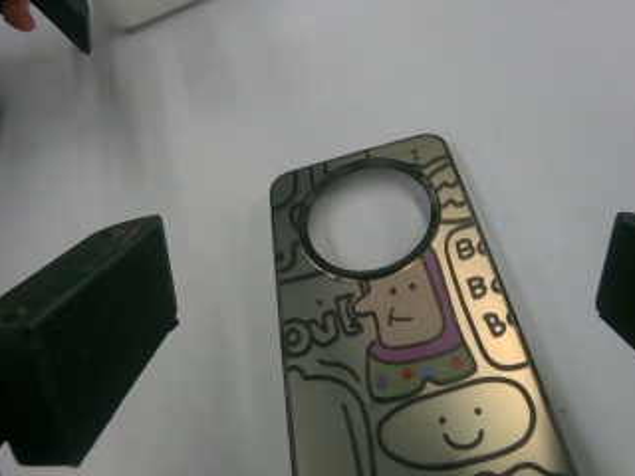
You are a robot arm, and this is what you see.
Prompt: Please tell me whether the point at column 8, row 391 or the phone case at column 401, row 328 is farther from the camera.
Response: phone case at column 401, row 328

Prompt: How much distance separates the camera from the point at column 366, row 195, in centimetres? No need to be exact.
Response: 19

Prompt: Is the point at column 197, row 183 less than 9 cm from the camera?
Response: no

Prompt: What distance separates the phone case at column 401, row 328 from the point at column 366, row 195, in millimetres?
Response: 68

